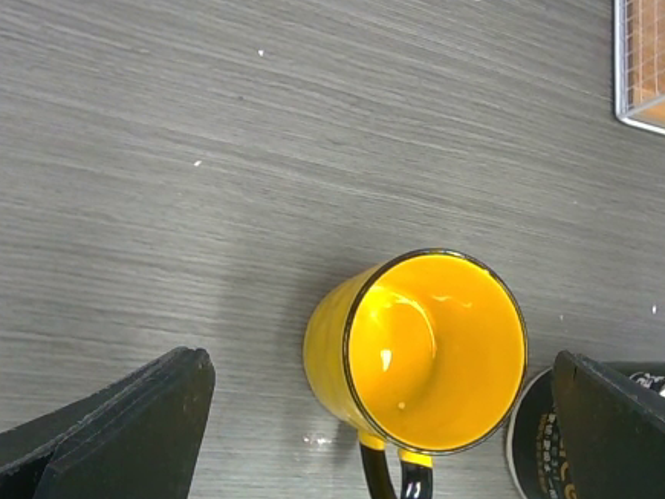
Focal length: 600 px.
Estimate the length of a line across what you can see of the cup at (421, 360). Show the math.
True size ≈ 8.6 cm
Endpoints: (372, 268), (468, 448)
Apparent size = √((468 - 372)² + (448 - 268)²) = 204 px
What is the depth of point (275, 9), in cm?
33.0
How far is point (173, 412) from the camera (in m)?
0.12
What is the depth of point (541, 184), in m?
0.39
